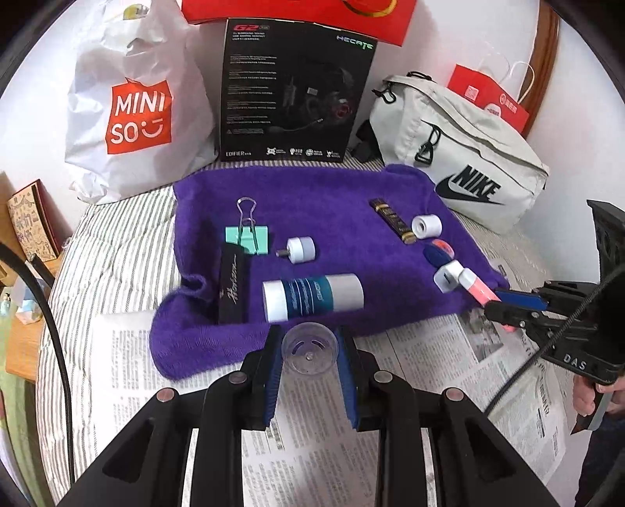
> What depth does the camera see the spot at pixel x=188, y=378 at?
approx. 154 mm
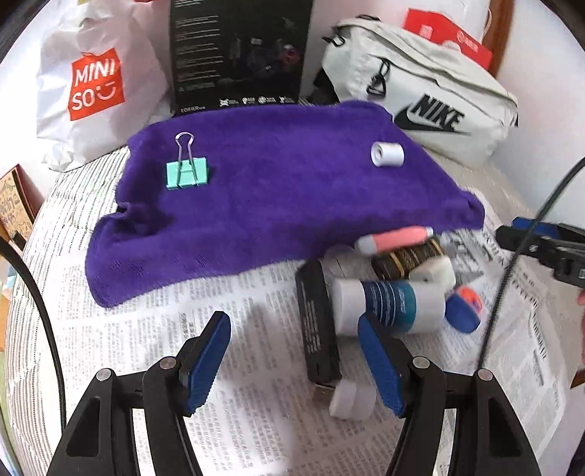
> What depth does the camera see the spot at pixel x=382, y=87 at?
approx. 290 mm
